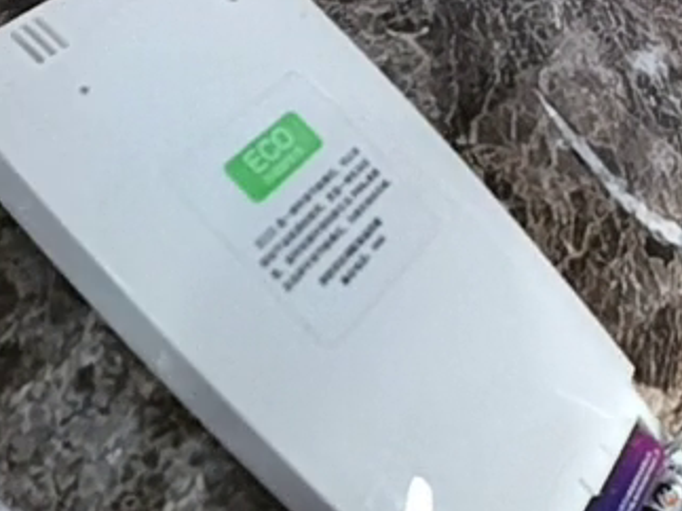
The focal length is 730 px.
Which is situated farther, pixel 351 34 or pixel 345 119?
pixel 351 34

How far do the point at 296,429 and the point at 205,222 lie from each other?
0.028 metres

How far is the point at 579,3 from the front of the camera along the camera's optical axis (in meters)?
0.153

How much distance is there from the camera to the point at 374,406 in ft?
0.300

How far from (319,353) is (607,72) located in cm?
10.1

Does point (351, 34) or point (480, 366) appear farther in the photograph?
point (351, 34)

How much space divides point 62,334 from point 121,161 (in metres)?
0.028

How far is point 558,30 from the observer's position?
0.485 feet

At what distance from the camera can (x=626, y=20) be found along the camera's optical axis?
15.8 cm

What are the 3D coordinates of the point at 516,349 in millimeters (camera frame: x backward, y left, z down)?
(-103, -26, 14)

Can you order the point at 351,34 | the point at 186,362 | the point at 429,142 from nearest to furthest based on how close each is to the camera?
the point at 186,362 < the point at 429,142 < the point at 351,34

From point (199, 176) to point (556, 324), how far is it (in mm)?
58

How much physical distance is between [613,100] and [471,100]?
0.038m

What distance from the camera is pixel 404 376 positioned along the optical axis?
94mm

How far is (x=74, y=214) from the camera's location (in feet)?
0.274

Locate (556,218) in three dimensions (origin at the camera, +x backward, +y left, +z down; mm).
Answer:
(-134, -41, -7)

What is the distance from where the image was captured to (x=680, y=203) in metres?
0.149

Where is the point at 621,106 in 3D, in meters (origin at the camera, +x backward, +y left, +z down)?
(-0.149, -0.062, -0.033)

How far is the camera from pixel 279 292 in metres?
0.091

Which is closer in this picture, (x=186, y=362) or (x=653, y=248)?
(x=186, y=362)

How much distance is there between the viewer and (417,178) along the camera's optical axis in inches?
4.13

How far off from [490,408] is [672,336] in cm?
6.2

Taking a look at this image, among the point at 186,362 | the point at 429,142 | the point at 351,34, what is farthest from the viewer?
the point at 351,34
